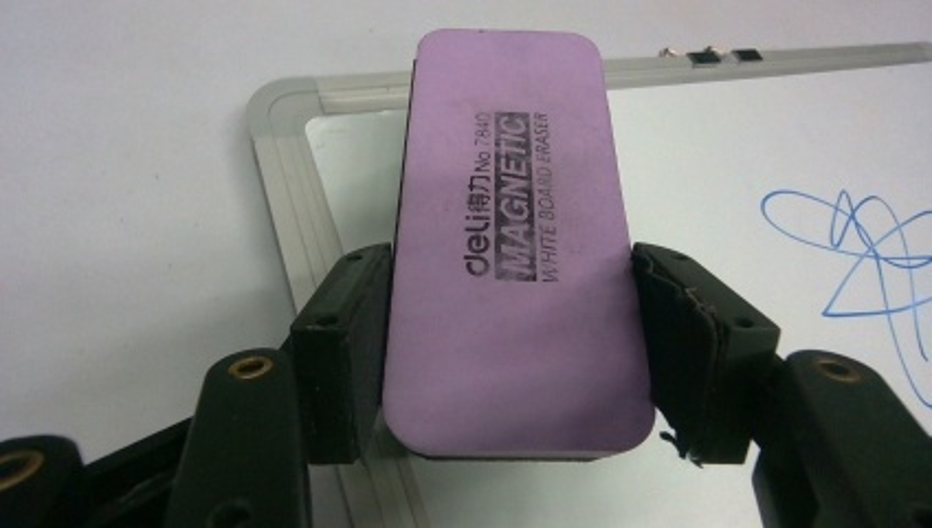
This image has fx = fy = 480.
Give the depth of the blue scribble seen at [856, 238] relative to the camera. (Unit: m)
Approx. 0.21 meters.
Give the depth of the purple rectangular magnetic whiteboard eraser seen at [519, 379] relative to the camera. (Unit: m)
Approx. 0.08 meters.
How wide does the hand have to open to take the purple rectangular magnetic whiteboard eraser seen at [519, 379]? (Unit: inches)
Approx. 2 inches.
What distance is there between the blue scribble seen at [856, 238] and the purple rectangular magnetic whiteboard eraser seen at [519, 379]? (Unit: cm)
Approx. 21 centimeters.
